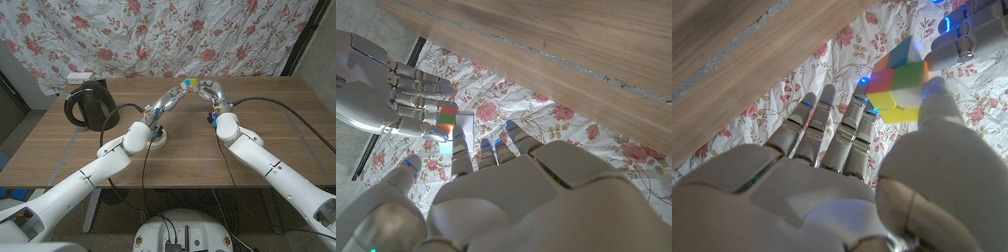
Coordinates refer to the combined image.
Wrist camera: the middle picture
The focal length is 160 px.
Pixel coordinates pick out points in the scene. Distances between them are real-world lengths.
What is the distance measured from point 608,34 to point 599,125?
37.0cm

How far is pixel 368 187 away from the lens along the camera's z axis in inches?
31.46

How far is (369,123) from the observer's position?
0.141 metres

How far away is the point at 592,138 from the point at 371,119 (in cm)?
55.0

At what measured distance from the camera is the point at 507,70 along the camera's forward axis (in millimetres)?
518

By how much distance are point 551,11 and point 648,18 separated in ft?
0.315

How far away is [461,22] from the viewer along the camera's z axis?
1.216ft

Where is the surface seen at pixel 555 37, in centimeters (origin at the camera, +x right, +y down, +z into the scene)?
(7.6, -12.4, 26.0)

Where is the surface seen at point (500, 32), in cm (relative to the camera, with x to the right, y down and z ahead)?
(-1.0, -17.5, 32.6)

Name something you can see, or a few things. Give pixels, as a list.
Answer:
- cube (448, 126)

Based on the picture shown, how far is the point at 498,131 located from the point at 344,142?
2.898ft

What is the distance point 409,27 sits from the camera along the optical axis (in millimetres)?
715

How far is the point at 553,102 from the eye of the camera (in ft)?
1.880

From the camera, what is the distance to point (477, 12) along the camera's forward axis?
0.299m

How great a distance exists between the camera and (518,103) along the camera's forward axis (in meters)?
0.599

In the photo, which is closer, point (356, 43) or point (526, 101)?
point (356, 43)

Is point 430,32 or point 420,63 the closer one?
point 430,32

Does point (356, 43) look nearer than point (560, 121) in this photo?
Yes
